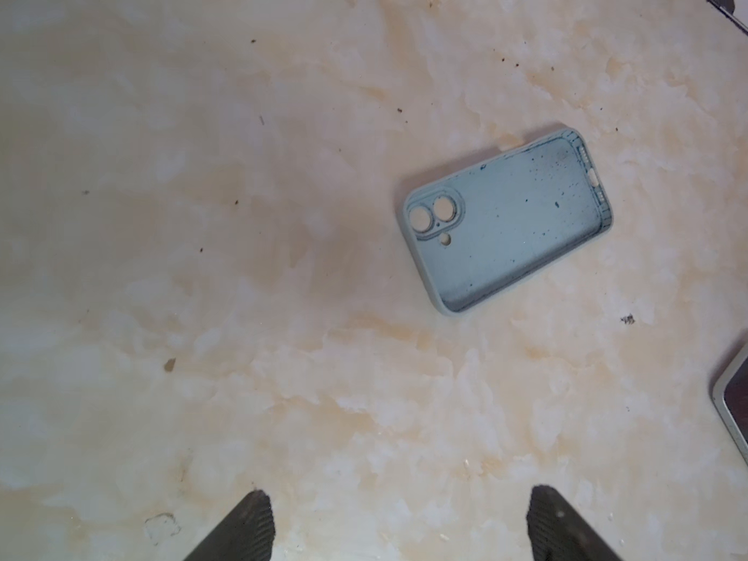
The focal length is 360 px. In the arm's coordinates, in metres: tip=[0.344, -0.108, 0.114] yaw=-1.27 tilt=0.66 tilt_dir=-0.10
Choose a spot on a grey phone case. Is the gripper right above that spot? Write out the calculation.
Grey phone case: at (530, 198)
Where the gripper would land: (337, 437)
Offset right in the picture ≈ 0.125 m
Offset up in the picture ≈ 0.138 m
Picture right, in the arm's axes = (cos(yaw), sin(yaw)) = (cos(-1.27), sin(-1.27)) = (0.296, -0.955)
Picture up, in the arm's axes = (-sin(yaw), cos(yaw)) = (0.955, 0.296)
Move = offset right × picture right + offset up × picture up = 0.125 × (0.296, -0.955) + 0.138 × (0.955, 0.296) = (0.169, -0.079) m
Target = tip + move = (0.344, -0.108) + (0.169, -0.079) = (0.513, -0.187) m
Distance to move = √(0.169² + (-0.079)²) = 0.187 m
Lined up (within 0.02 m)? 0.187 ≥ 0.02, so no
